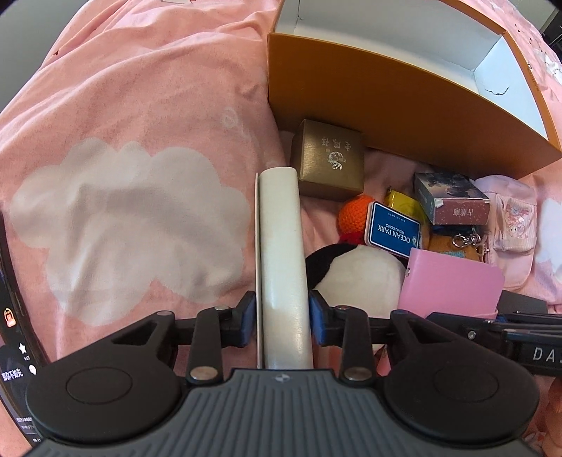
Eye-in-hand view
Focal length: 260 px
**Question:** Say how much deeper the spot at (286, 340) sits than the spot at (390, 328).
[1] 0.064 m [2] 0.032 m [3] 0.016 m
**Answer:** 2

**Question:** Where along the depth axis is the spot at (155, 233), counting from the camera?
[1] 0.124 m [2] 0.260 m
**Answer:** 1

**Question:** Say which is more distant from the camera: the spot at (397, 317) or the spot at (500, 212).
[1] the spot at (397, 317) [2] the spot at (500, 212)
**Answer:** 2

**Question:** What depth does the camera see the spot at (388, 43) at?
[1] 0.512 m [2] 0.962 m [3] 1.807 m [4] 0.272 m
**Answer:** 4

